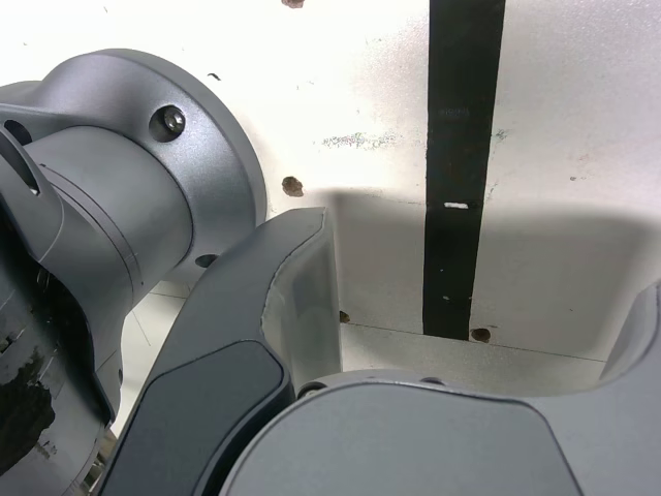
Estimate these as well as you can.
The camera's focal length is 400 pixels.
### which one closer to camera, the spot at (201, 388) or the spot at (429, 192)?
the spot at (201, 388)

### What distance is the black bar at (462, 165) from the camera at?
~0.14m

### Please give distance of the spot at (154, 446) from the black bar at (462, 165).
~0.12m

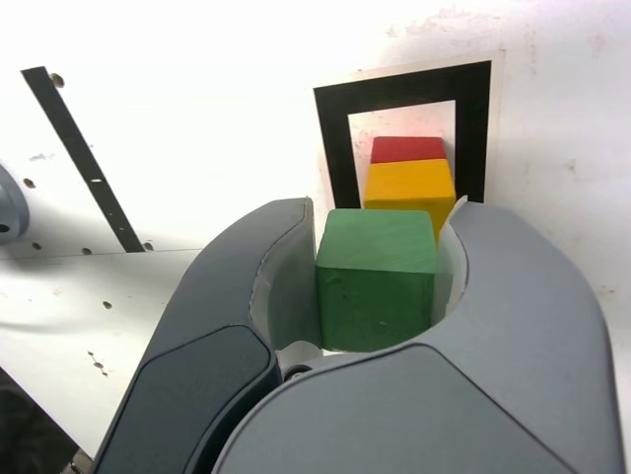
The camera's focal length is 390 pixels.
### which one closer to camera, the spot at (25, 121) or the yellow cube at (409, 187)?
the yellow cube at (409, 187)

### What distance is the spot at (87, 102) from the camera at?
~0.26m

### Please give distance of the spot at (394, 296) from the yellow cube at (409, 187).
~0.08m

